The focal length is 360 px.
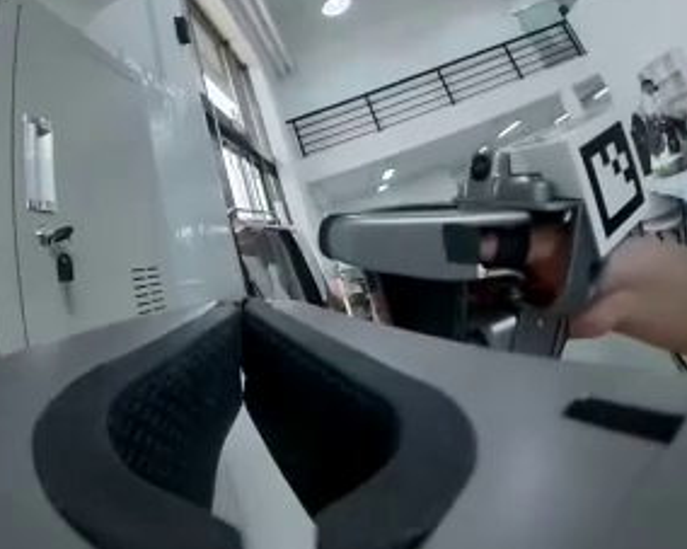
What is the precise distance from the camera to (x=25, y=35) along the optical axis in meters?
0.246

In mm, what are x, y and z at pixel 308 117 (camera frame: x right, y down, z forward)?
(-565, -2841, 6304)

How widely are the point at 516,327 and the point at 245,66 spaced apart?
6377 mm

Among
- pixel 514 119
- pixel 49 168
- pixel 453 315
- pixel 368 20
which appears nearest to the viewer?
pixel 453 315

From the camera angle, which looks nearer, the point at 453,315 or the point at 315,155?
the point at 453,315

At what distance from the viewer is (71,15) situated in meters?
0.839

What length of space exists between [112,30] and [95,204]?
138.3cm

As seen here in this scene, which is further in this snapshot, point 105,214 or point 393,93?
point 393,93

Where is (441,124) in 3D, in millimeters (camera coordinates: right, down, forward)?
(1894, -2598, 6418)

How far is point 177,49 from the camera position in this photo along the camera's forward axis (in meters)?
1.814

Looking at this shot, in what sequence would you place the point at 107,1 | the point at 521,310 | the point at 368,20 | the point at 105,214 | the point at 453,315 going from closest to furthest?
the point at 521,310
the point at 453,315
the point at 105,214
the point at 107,1
the point at 368,20

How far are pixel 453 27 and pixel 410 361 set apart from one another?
7612 mm

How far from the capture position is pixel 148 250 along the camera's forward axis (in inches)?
18.64

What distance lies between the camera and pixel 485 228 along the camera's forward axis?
18.9 cm

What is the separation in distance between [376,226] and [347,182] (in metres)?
6.971

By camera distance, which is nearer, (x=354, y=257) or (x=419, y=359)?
(x=419, y=359)

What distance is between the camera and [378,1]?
17.264 feet

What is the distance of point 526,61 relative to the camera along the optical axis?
6.140m

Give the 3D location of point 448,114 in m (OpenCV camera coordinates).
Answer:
(2.051, -2.769, 6.385)

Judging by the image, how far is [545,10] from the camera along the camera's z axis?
5855 millimetres

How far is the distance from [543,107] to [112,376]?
8093 mm

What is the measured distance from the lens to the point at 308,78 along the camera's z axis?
607.8cm

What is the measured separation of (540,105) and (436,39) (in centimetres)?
235.0
